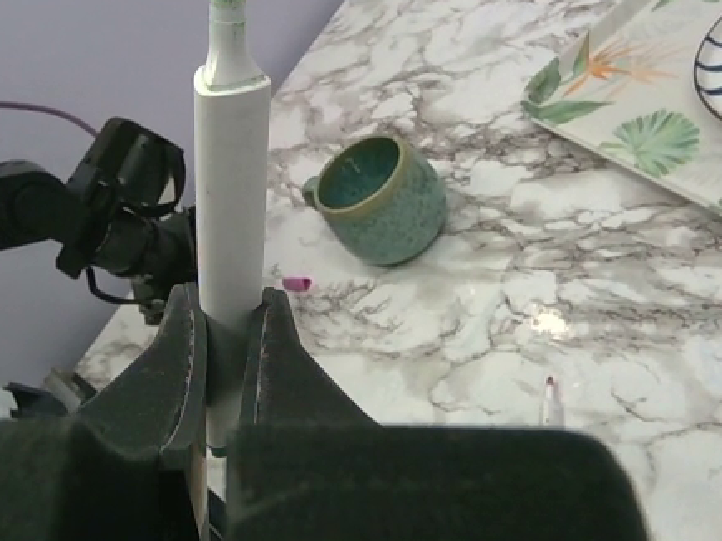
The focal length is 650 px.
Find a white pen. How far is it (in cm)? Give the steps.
Position in the image: (229, 151)
Opposite edges: (196, 200), (264, 200)
Apparent span = 264 - 196 = 68 px
Actual span ≈ 1.2 cm
Distance from the camera = focal length × actual span / apparent span = 650 × 1.2 / 68 = 11.5 cm
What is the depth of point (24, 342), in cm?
85.1
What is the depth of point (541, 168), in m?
0.553
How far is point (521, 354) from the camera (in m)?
0.455
